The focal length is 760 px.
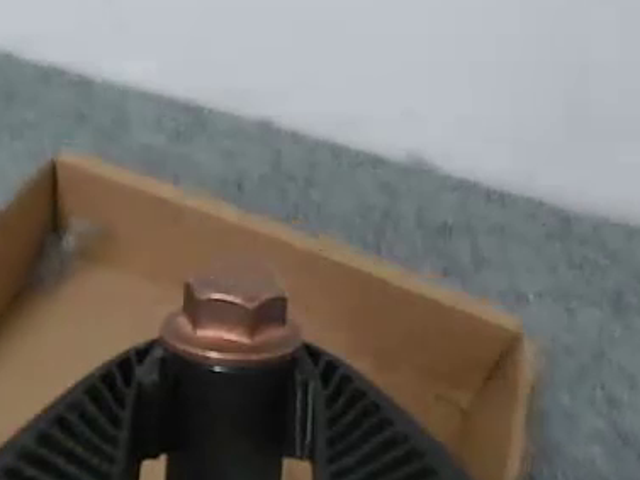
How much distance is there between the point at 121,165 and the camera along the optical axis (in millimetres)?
314

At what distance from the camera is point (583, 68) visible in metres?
0.31

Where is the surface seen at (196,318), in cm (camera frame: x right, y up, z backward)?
(-1.8, -1.1, -11.1)

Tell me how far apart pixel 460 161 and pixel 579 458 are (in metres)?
0.15

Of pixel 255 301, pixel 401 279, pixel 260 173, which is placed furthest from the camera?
pixel 260 173

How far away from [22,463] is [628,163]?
12.09 inches

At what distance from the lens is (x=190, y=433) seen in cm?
11.5

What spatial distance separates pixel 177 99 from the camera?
0.35 meters

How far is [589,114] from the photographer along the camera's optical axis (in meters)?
0.33

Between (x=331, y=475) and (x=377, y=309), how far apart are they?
0.16 meters

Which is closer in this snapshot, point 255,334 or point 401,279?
point 255,334

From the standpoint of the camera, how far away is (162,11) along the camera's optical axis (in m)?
0.33

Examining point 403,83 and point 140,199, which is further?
point 403,83

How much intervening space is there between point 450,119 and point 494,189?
38mm

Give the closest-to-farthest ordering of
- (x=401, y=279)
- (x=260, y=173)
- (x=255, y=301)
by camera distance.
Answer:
(x=255, y=301) < (x=401, y=279) < (x=260, y=173)

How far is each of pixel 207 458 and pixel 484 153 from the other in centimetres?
26.1

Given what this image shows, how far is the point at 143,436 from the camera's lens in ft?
0.36

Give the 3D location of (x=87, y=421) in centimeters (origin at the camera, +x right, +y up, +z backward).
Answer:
(-3.1, -2.4, -10.1)

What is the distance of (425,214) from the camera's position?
0.33 meters

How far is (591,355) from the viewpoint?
0.29 m

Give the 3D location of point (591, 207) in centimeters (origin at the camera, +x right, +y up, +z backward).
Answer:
(12.4, 1.5, -35.7)

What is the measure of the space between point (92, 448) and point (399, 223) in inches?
9.30
